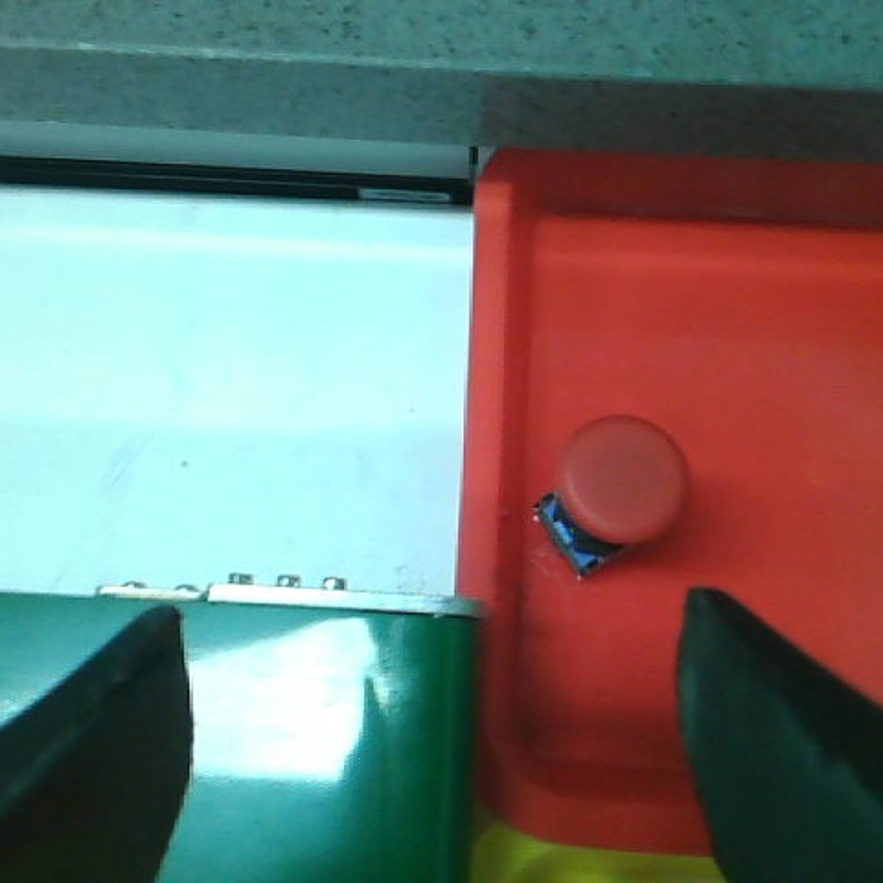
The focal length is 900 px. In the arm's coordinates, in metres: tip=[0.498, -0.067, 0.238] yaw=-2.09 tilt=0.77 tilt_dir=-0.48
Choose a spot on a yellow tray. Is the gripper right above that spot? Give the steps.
Yellow tray: pixel (582, 858)
Spot straight below the gripper: (473, 745)
Gap right in the picture: about 0.031 m
Gap up in the picture: about -0.030 m
Picture right, in the arm's axes = (cos(yaw), sin(yaw)) = (cos(-2.09), sin(-2.09)) = (-0.496, -0.868)
Picture up, in the arm's axes = (-sin(yaw), cos(yaw)) = (0.868, -0.496)
Move = gap right * picture right + gap up * picture up = 0.031 * (-0.496, -0.868) + (-0.030) * (0.868, -0.496) = (-0.041, -0.012) m
New position = tip + move = (0.498, -0.067) + (-0.041, -0.012) = (0.457, -0.079) m
Length of the move = sqrt((-0.041)^2 + (-0.012)^2) = 0.043 m
Lined up (within 0.02 m)? 0.043 >= 0.02, so no
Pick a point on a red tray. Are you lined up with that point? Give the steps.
Red tray: pixel (839, 368)
Spot straight below the gripper: (473, 745)
Gap right in the picture: about 0.145 m
Gap up in the picture: about 0.138 m
Picture right, in the arm's axes = (cos(yaw), sin(yaw)) = (cos(-2.09), sin(-2.09)) = (-0.496, -0.868)
Picture up, in the arm's axes = (-sin(yaw), cos(yaw)) = (0.868, -0.496)
Move = gap right * picture right + gap up * picture up = 0.145 * (-0.496, -0.868) + 0.138 * (0.868, -0.496) = (0.048, -0.194) m
New position = tip + move = (0.498, -0.067) + (0.048, -0.194) = (0.546, -0.261) m
Length of the move = sqrt(0.048^2 + (-0.194)^2) = 0.200 m
Lined up (within 0.02 m)? 0.200 >= 0.02, so no
